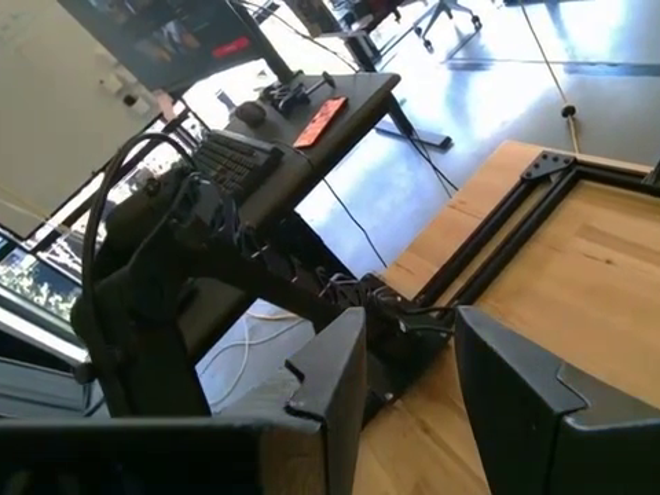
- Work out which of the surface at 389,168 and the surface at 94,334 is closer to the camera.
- The surface at 94,334
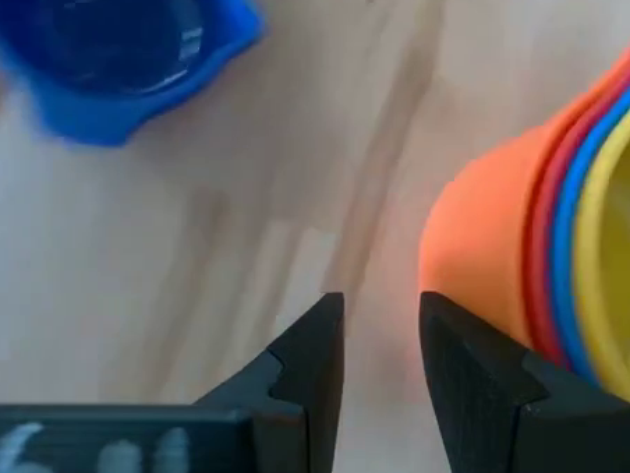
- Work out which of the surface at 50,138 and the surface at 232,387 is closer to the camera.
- The surface at 232,387
